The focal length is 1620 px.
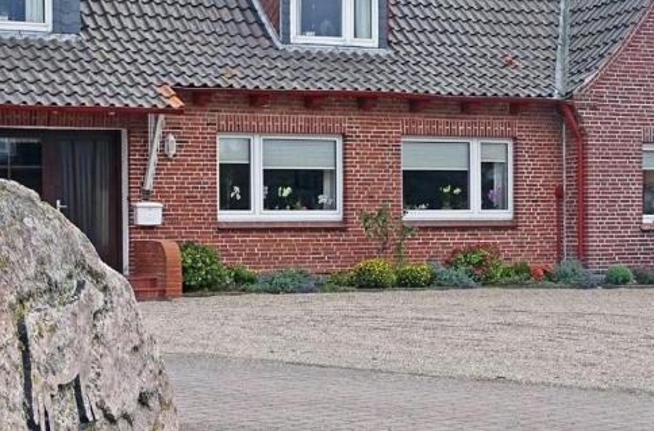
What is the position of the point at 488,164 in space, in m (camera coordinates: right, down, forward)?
(2.58, -0.82, 26.26)

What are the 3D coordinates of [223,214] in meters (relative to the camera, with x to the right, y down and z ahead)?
(-1.52, -0.02, 23.76)

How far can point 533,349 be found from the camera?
15.6m

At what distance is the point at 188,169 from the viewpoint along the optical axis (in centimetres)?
2341

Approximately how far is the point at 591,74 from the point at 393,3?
10.9 feet

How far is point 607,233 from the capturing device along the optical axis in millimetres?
26679

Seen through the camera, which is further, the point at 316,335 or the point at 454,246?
the point at 454,246

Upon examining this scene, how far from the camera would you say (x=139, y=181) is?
22975 mm

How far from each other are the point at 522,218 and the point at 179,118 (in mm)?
6203

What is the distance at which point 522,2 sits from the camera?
90.7 ft

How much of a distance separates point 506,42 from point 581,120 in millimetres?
1768

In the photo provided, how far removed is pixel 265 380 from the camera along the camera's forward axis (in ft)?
41.5

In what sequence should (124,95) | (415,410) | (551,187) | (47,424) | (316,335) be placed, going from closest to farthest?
(47,424), (415,410), (316,335), (124,95), (551,187)

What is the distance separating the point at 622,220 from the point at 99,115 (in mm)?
9128

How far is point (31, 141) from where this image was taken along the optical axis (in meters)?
22.6

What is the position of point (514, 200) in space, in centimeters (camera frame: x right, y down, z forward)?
(298, -24, 2619)

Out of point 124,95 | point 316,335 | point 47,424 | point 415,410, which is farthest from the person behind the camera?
point 124,95

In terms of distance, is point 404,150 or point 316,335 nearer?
point 316,335

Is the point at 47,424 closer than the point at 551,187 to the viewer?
Yes

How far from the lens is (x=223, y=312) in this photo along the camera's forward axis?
761 inches

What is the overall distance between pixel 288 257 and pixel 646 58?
23.1 feet

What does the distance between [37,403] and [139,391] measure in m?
0.53

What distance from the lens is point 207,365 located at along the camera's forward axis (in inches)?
535
